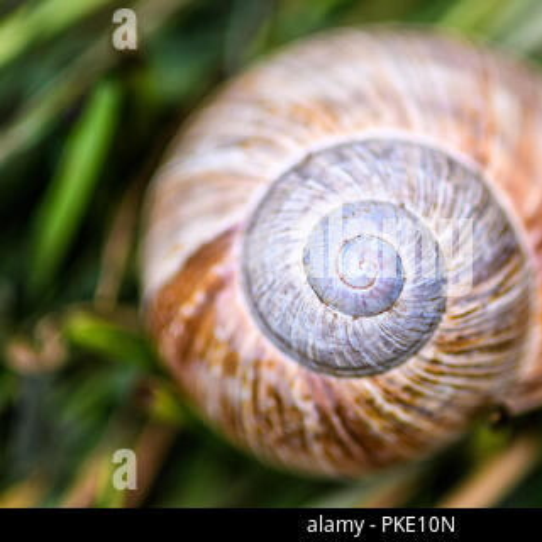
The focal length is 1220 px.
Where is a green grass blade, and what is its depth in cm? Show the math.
Position in the image: (71, 187)
Edge pixels: (31, 293), (110, 82)
Size in pixels = √((110 - 31)² + (293 - 82)²) = 225 px
Real size ≈ 1.9 cm
Distance = focal length · real size / size in pixels = 1220 · 1.9 / 225 = 10.3 cm
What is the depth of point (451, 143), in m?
0.086
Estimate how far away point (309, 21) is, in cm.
11.0
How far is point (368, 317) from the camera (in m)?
0.079
